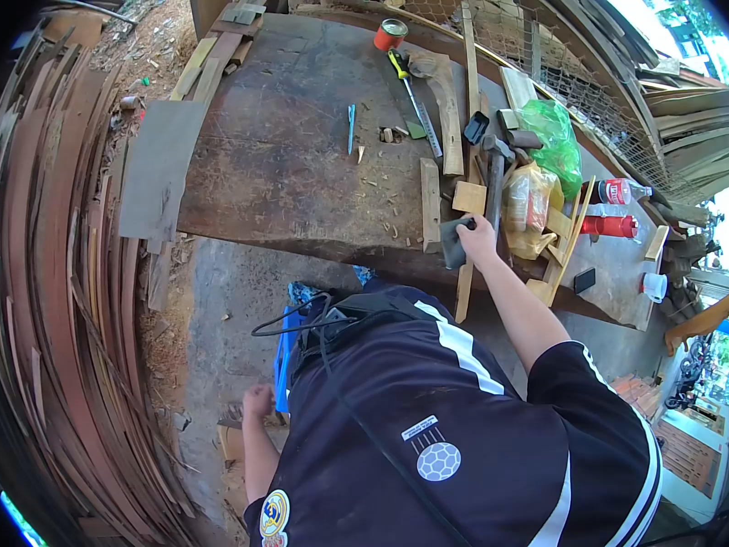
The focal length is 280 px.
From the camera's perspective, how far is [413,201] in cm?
68.6

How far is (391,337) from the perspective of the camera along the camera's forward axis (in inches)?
14.92

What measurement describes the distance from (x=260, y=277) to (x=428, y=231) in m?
0.960

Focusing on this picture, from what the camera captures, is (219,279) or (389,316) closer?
(389,316)

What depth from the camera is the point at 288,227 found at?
635mm

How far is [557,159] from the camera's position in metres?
0.689

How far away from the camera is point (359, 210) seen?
66.6 centimetres

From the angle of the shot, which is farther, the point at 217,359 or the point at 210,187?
the point at 217,359

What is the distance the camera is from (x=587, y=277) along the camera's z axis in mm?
889

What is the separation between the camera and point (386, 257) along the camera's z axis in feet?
2.427

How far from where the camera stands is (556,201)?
2.403 feet

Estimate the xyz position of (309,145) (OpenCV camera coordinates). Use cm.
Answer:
(-13.4, -30.9, 61.6)

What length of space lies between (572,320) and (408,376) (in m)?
2.212

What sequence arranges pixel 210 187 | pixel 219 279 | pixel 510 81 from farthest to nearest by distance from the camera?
pixel 219 279 → pixel 510 81 → pixel 210 187

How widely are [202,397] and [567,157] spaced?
2.071 m

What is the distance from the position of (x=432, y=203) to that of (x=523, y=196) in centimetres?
27.0

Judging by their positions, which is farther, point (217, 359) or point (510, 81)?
point (217, 359)

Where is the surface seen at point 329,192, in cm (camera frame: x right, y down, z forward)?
(-8.4, -19.2, 64.7)

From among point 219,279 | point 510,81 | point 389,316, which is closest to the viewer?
point 389,316

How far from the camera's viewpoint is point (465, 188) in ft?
2.232

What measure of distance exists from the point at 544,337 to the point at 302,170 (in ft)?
1.991

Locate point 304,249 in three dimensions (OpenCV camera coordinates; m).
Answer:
(-0.148, -0.060, 0.680)

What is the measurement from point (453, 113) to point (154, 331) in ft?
5.856
